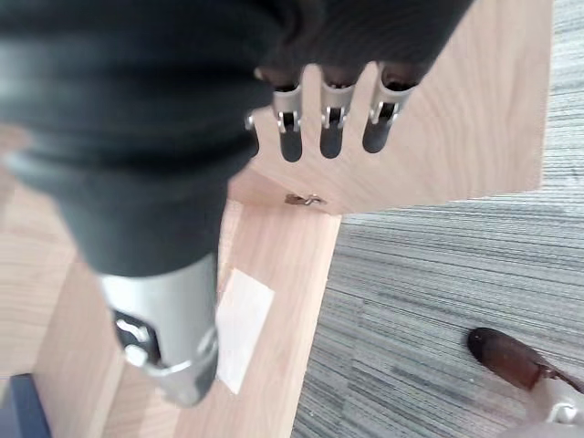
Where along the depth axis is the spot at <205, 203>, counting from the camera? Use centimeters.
about 6.5 cm
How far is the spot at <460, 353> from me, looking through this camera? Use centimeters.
about 50.7 cm
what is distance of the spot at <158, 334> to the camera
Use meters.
about 0.078 m
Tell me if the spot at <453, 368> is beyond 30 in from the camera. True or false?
false
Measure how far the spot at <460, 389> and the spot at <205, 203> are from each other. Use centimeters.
about 59.5 cm
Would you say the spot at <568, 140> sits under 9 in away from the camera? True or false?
false
